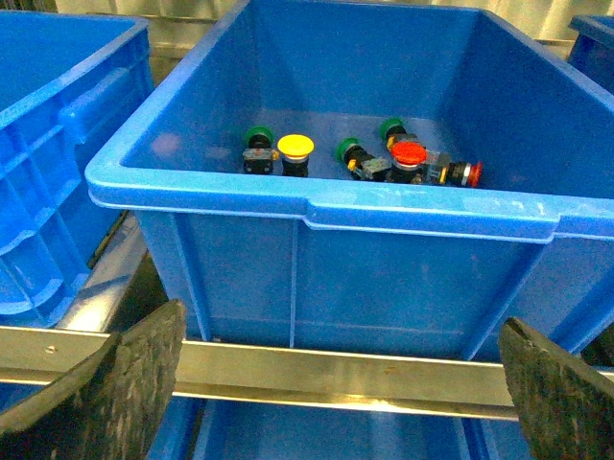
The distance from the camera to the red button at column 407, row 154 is 42.9 cm.
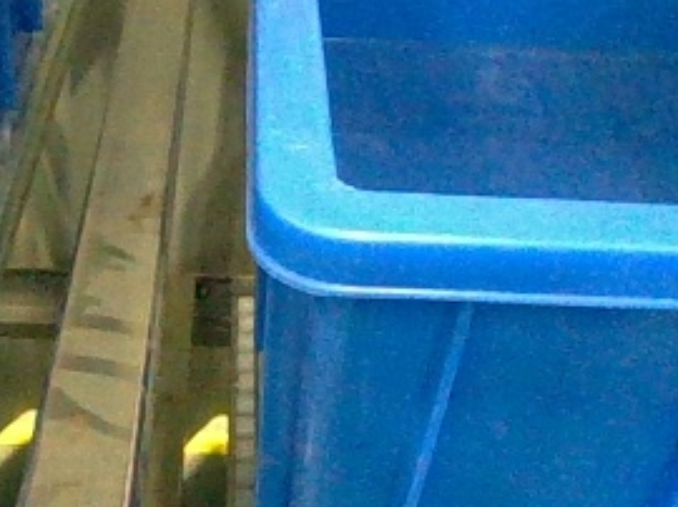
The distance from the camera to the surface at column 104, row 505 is 31.3 cm.
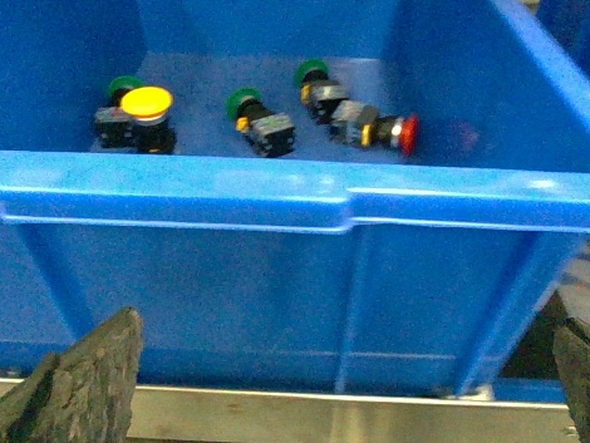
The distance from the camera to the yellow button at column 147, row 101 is 41.8 cm.
